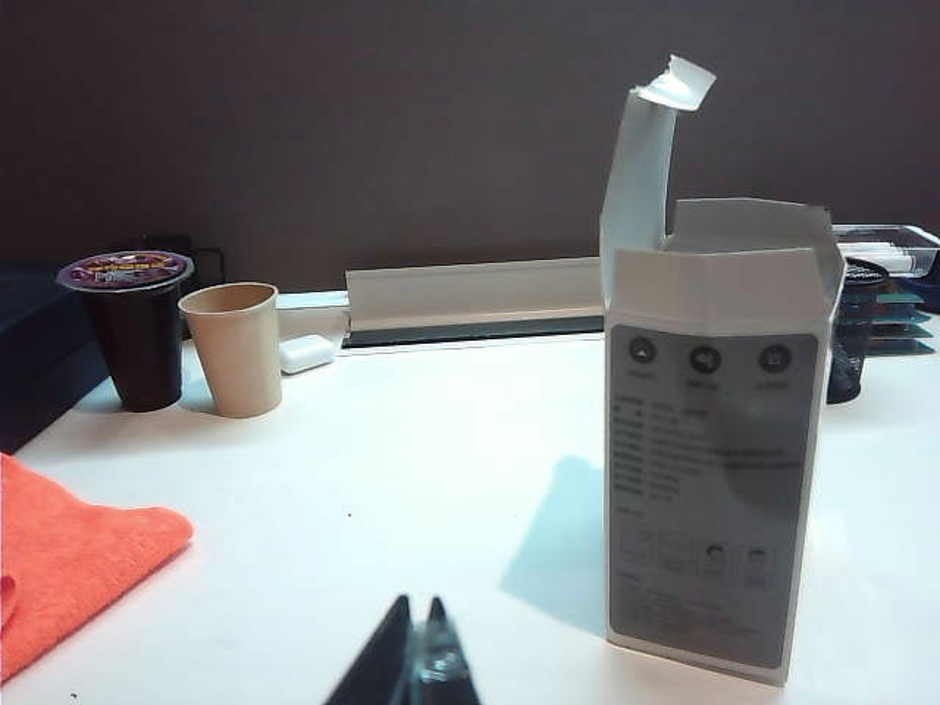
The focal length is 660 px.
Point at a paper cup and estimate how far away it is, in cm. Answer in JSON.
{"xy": [229, 316], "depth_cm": 49.7}
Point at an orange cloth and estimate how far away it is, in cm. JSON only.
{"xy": [77, 554], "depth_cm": 36.8}
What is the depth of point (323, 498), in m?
0.432
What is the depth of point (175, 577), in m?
0.369
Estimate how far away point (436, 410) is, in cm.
54.0
